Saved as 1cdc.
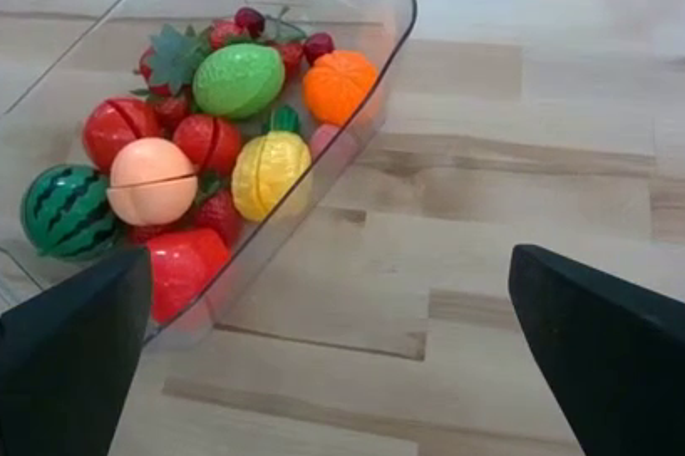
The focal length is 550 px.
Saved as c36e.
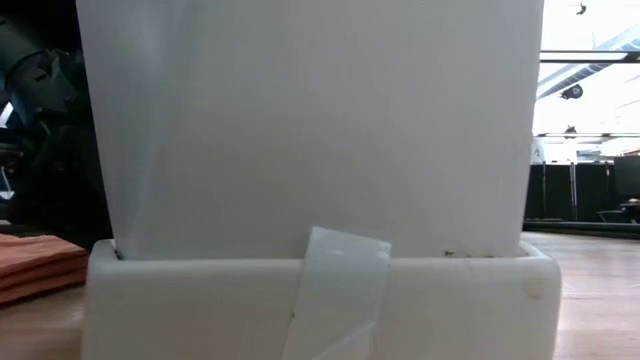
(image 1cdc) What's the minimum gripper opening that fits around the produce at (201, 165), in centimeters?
It measures about 4.1 cm.
